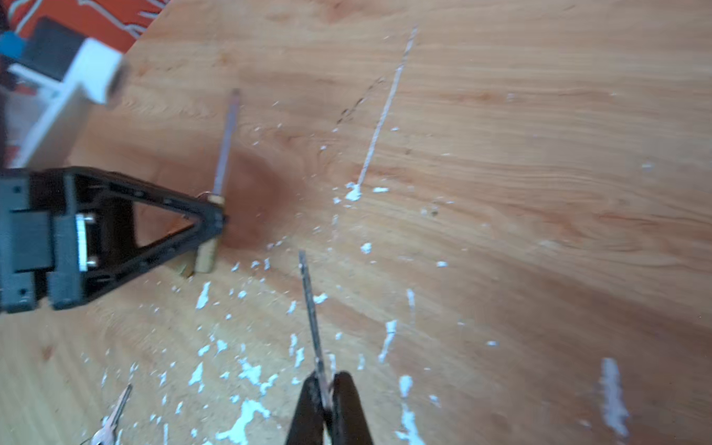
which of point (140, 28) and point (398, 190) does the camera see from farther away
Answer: point (140, 28)
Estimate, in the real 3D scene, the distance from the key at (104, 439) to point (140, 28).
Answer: 26.3 inches
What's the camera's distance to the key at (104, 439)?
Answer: 9.9 inches
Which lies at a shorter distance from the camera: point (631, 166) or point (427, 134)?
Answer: point (631, 166)
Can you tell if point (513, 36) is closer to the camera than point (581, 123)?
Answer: no
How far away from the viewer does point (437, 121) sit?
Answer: 10.6 inches
